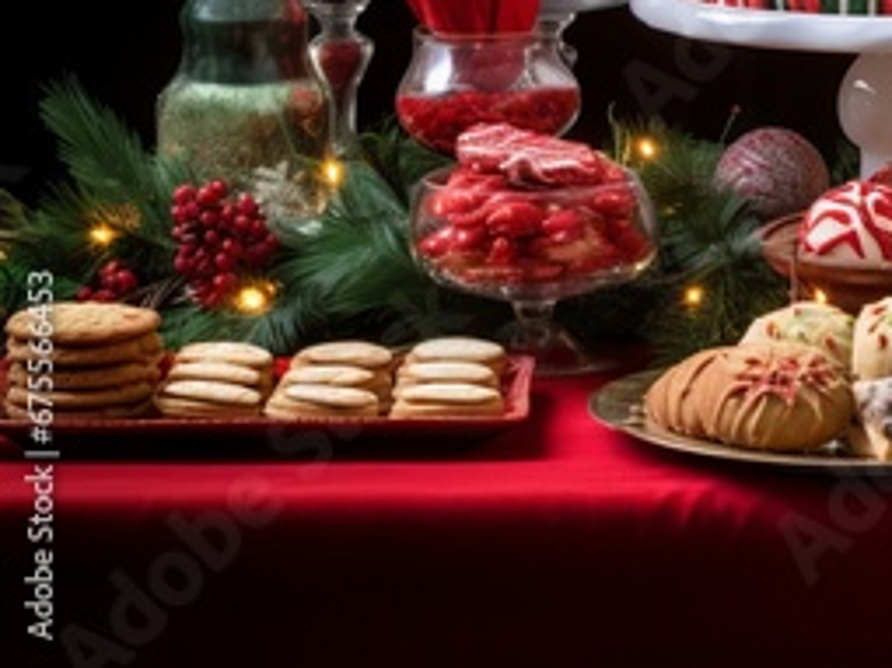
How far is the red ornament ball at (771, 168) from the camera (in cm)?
269.5
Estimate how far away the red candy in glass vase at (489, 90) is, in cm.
268.6
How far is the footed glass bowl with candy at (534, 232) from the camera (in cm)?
247.5
